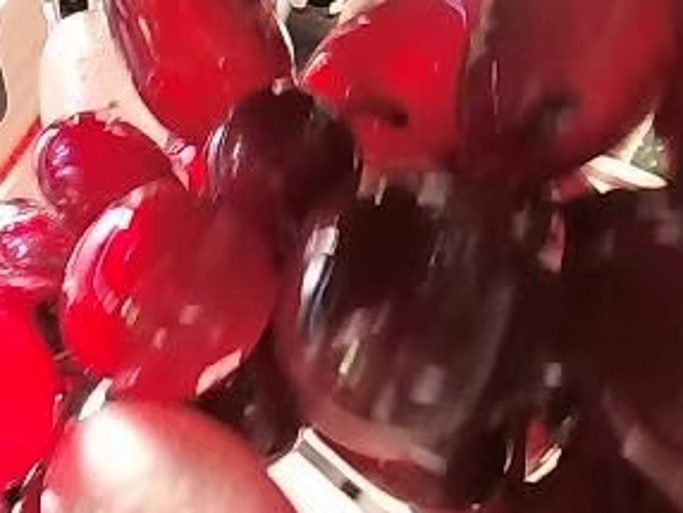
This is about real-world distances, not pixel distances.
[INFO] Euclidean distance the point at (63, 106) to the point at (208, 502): 4.0 inches
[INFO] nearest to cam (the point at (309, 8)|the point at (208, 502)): the point at (208, 502)
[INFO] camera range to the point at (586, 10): 3.6 inches
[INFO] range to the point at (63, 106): 6.1 inches
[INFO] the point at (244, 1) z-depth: 4.6 inches
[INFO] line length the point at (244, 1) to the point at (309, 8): 1.8 inches
